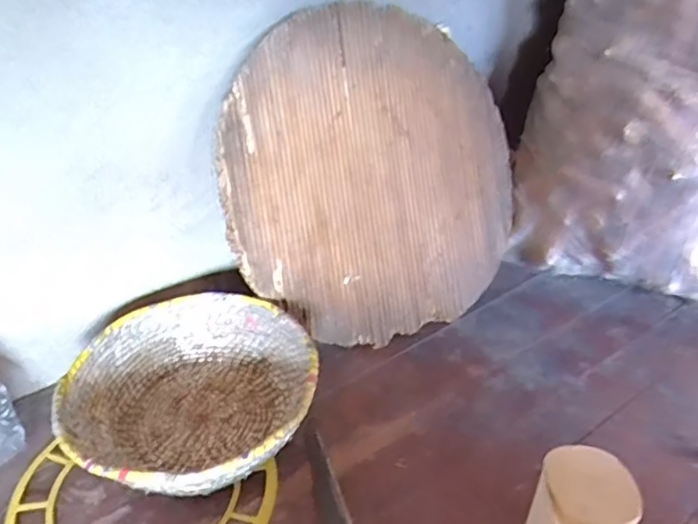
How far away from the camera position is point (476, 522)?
0.57m

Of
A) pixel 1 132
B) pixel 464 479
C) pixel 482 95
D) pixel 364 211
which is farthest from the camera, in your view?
pixel 482 95

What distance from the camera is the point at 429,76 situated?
31.46 inches

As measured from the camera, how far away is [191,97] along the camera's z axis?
2.186ft

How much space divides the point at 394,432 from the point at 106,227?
15.49 inches

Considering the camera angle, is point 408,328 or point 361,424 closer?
point 361,424

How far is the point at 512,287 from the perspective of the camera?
3.014 ft

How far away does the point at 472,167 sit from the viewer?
865 millimetres

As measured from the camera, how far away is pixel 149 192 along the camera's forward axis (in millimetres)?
683

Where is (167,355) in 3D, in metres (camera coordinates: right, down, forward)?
(-0.214, 0.110, 0.706)

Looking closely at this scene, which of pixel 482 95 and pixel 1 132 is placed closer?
pixel 1 132

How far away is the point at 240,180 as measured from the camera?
2.209 ft

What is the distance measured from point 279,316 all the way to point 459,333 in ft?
0.89

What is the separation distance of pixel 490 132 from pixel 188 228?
448 mm

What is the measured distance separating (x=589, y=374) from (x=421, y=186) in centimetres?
32.1

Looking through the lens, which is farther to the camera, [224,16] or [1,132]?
[224,16]

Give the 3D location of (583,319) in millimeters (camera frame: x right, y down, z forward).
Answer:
(330, 81, 853)

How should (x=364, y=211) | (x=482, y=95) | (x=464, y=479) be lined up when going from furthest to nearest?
1. (x=482, y=95)
2. (x=364, y=211)
3. (x=464, y=479)

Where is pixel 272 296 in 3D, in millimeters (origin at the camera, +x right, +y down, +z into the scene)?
(-90, 41, 709)

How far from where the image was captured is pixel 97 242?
0.67 meters

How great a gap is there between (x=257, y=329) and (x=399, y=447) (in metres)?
0.21

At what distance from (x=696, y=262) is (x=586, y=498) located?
0.42 m

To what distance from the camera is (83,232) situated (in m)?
0.66
